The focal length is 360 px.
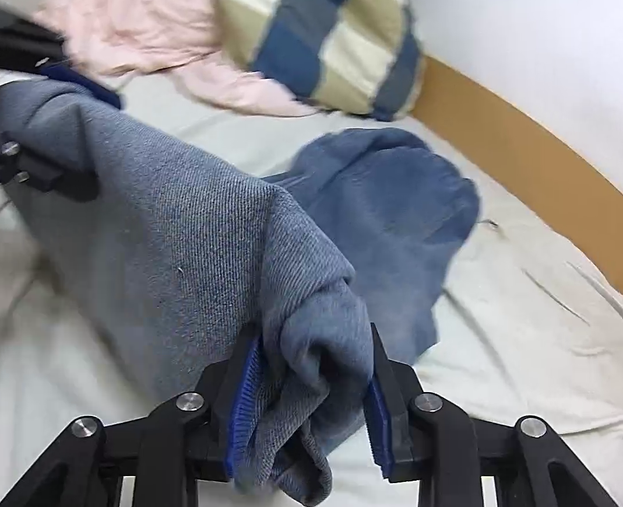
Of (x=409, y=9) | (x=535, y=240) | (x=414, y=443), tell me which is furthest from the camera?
(x=409, y=9)

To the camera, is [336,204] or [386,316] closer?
[386,316]

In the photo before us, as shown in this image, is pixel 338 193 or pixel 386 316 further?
pixel 338 193

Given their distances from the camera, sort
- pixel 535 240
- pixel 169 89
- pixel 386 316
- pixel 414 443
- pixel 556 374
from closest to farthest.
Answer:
pixel 414 443
pixel 386 316
pixel 556 374
pixel 169 89
pixel 535 240

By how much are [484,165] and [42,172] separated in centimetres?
106.7

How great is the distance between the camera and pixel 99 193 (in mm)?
133

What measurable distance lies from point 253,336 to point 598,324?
29.65 inches

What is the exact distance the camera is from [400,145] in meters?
0.50

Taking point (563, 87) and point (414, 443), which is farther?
point (563, 87)

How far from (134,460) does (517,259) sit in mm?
675

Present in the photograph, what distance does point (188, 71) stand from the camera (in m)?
0.62

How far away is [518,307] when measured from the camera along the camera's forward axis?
0.47 metres

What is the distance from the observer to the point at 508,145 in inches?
34.87

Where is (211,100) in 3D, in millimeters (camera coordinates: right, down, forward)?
(-178, -272, 580)

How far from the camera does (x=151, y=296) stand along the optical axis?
0.14 metres

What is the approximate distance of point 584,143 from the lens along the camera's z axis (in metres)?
0.73

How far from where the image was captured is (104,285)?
0.520 ft

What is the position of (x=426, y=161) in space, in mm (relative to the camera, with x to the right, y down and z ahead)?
(161, -127, 471)

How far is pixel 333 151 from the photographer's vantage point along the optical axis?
1.520 feet

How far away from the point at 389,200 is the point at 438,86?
2.538ft

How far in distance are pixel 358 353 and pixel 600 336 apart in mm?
698

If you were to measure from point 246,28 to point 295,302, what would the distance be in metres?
0.70

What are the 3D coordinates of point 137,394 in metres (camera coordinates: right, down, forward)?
(-0.110, 0.090, 0.197)
